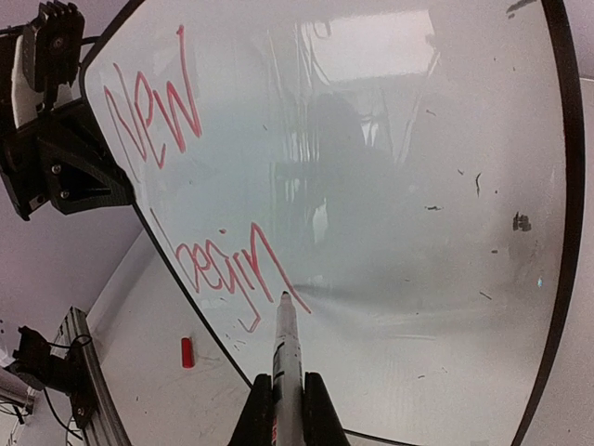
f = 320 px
Prompt: From the camera's point of view, is pixel <247, 174> more than 16 cm away? Answer yes or no.
Response: No.

Prompt: Please report the distance between the lens and pixel <264, 271>.
Response: I'd say 15.4 cm.

Prompt: I need to know which of pixel <148, 164> and pixel <209, 394> is farther from the camera.
Response: It's pixel <209, 394>.

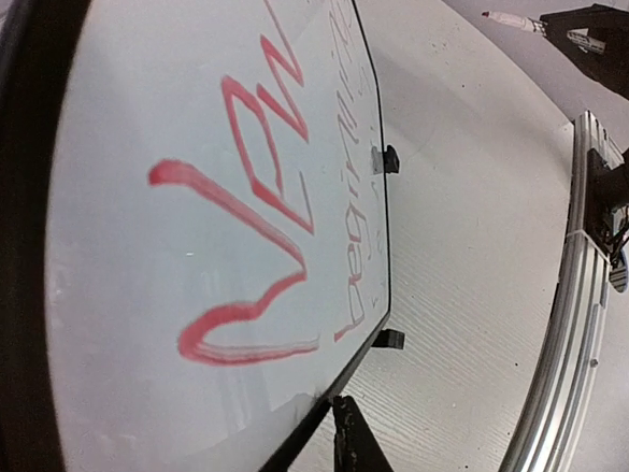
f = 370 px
Prompt: From the camera's point of view, is pixel <599, 68> more than 8.3 cm away? Answer yes or no.
Response: Yes.

Prompt: Please report the distance between the lens and pixel <509, 119>.
Response: I'd say 45.4 cm.

Prompt: I need to know which of pixel <455, 76> and pixel <588, 33> is farther from the camera.
Response: It's pixel <455, 76>.

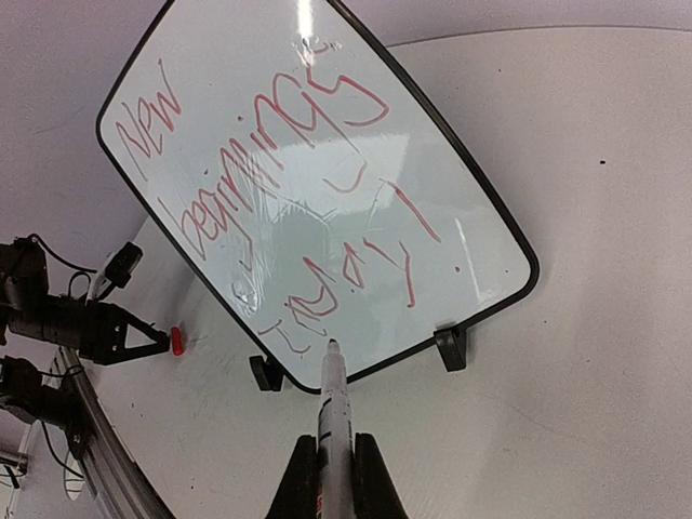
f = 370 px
Prompt: From the camera's point of view, is pixel <282, 54> more than 12 cm away? Answer yes or no.
Response: Yes.

Prompt: Please report the distance between the lens and pixel <384, 149>.
Response: I'd say 20.1 cm.

Prompt: I need to know which of pixel <625, 304> and pixel <549, 201> is farther from the camera.
Response: It's pixel <549, 201>.

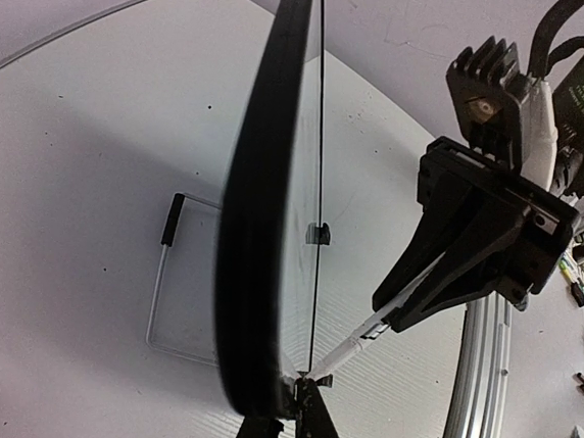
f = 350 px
Prompt: From the camera's point of view, is pixel <382, 0> more than 120 cm away? Answer yes or no.
Response: No.

Prompt: Please report the distance between the lens and pixel <153, 185>.
Response: I'd say 33.5 cm.

Prompt: I need to know which of pixel <86, 416> and pixel <503, 282> is farther from the camera.
Response: It's pixel <86, 416>.

